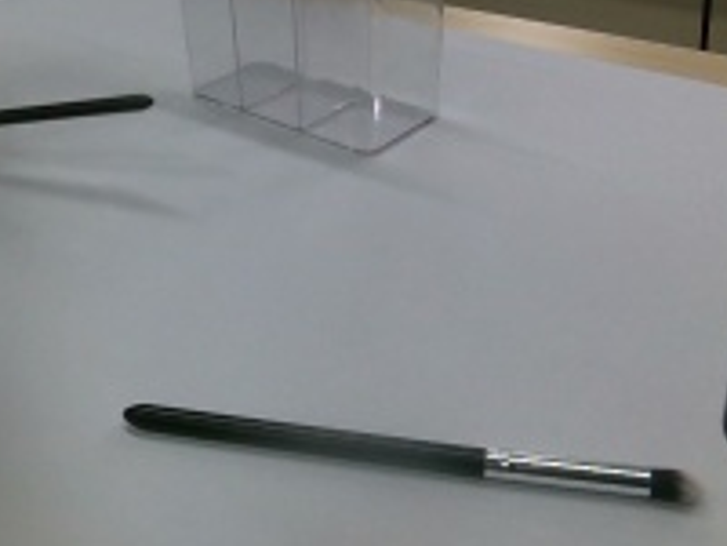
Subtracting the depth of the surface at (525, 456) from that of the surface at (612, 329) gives 0.048 m.
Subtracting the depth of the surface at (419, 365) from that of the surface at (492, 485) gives -0.037 m.
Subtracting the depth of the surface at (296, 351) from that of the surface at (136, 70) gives 0.200 m.
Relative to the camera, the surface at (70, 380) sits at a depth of 0.244 m.
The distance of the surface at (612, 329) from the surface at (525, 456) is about 0.068 m.
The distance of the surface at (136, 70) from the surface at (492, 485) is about 0.344 m.
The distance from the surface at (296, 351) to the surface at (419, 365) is 0.039 m.
